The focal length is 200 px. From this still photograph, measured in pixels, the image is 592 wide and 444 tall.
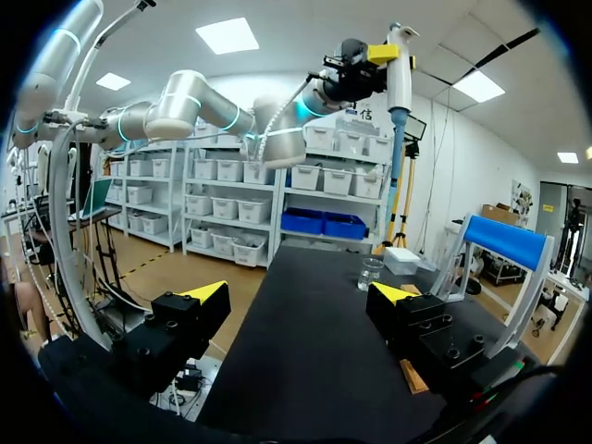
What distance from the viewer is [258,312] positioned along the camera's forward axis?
0.38 meters

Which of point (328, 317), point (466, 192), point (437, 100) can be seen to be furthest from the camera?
point (466, 192)

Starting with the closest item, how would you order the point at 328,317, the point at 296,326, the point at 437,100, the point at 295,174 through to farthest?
the point at 296,326
the point at 328,317
the point at 295,174
the point at 437,100

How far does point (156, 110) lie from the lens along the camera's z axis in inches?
12.84

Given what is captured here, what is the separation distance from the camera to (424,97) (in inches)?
81.95

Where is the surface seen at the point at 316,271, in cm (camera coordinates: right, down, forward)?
(5.5, 18.3, 62.1)

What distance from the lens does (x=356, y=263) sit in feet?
2.35

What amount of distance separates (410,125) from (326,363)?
1927 mm

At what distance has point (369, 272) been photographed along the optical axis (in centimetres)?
49.8

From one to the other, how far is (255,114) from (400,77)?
0.30 m

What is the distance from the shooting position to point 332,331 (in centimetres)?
34.0

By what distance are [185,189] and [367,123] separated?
96.08 inches

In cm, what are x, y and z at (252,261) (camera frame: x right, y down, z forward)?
(-48.6, 47.3, 194.7)

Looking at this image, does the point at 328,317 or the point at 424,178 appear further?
the point at 424,178

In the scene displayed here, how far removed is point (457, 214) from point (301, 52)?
125.03 inches

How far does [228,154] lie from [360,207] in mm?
1857

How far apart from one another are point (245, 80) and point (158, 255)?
2.69 m

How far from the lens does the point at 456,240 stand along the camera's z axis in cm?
39.9

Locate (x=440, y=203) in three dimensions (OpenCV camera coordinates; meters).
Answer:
(2.073, -0.172, 2.328)

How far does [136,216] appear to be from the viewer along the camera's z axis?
2218 mm

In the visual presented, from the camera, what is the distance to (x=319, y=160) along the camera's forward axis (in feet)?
7.49

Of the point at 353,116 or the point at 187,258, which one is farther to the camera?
the point at 353,116
